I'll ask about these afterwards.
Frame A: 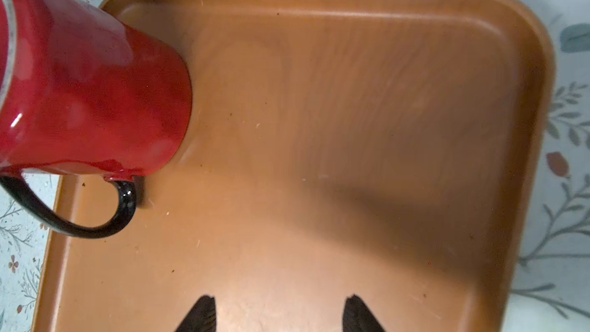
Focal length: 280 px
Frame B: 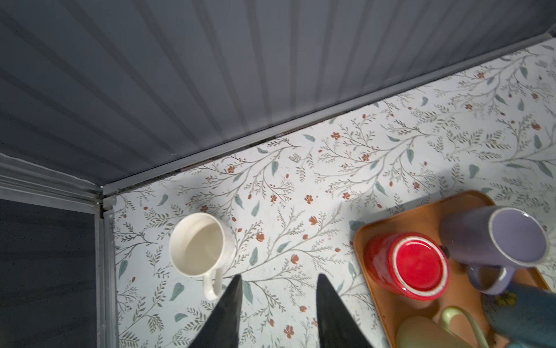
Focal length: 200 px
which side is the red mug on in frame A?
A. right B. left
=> B. left
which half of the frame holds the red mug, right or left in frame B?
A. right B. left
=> A. right
